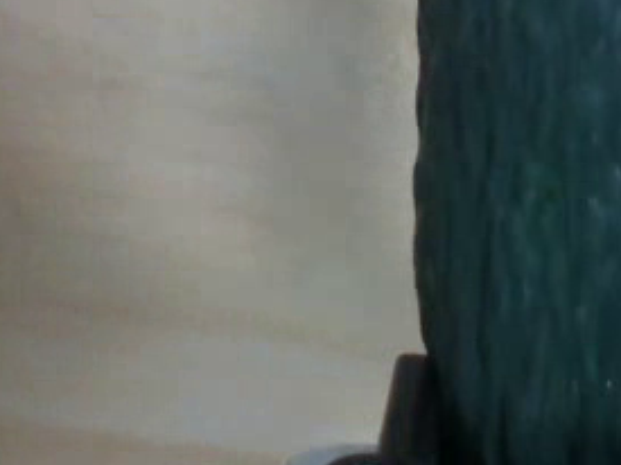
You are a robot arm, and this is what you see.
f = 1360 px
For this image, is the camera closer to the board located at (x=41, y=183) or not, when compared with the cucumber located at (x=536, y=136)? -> Nope
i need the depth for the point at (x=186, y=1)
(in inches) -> Around 11.5 in
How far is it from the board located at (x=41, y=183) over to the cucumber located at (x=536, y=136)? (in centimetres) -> Around 14.4 cm
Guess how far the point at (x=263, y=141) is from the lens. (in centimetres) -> Around 28.9 cm
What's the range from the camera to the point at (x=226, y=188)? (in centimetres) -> Around 28.7 cm
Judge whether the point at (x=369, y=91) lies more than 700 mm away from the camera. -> Nope
